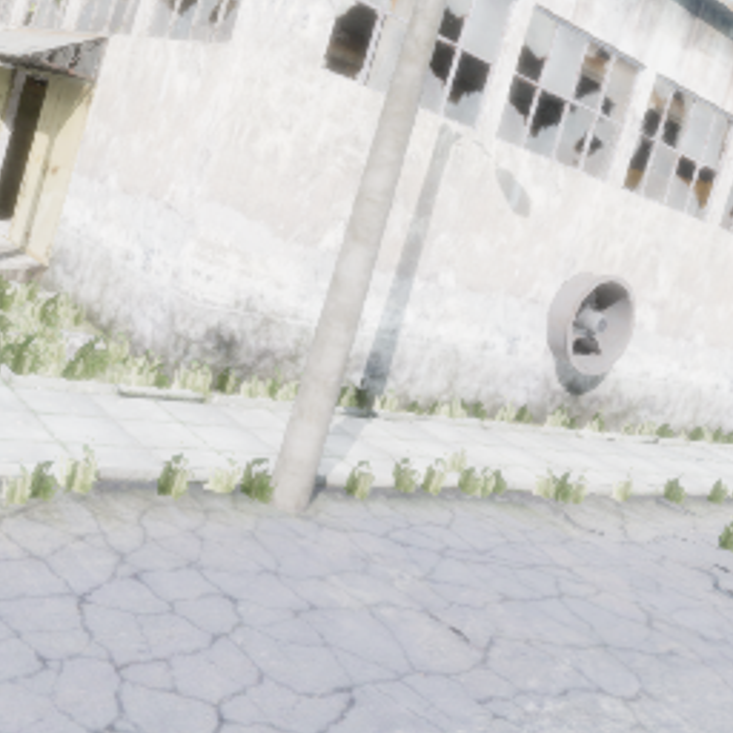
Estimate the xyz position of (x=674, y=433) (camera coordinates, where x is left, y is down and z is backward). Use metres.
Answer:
(-7.90, 1.61, -23.41)

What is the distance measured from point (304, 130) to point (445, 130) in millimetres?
2950

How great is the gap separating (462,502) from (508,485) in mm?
1435

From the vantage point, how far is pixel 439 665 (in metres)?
8.05

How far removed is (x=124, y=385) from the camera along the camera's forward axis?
517 inches

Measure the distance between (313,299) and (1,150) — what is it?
12.2 m

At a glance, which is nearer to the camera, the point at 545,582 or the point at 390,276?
the point at 545,582

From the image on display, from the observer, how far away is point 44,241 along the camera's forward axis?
19483mm

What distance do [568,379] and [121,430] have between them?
1132 cm

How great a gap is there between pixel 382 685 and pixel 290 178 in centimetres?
898

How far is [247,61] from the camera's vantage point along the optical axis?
1394cm

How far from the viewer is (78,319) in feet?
54.3

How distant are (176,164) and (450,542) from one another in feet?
26.7

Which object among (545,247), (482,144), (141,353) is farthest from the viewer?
(545,247)

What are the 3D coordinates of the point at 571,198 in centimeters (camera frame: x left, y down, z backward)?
(-425, -353, -1848)

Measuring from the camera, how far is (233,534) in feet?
31.3

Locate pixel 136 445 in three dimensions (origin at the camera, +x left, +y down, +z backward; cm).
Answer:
(274, 87, -1133)

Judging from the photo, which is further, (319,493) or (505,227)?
(505,227)

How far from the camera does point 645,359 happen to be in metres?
21.7

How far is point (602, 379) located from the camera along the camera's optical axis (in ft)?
68.7

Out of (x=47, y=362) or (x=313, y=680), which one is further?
(x=47, y=362)

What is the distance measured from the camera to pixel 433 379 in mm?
17721

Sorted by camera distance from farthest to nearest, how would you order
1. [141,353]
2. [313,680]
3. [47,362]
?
[141,353] → [47,362] → [313,680]
